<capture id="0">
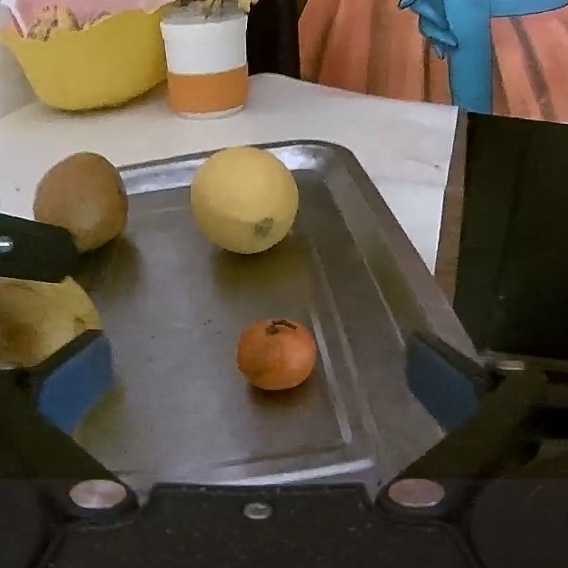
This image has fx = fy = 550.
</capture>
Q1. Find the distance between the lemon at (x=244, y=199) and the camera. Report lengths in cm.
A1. approx. 26.6 centimetres

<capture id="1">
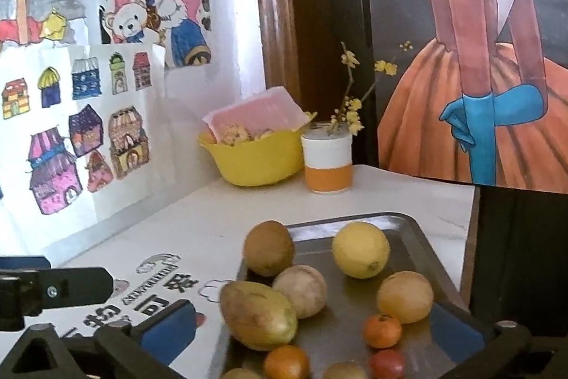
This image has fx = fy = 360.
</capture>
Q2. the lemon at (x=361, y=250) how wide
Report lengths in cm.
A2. approx. 5.9 centimetres

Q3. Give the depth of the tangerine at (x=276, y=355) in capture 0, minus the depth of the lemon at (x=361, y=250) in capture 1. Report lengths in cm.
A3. -14.5 centimetres

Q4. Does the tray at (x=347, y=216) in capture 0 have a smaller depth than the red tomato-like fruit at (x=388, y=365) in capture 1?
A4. no

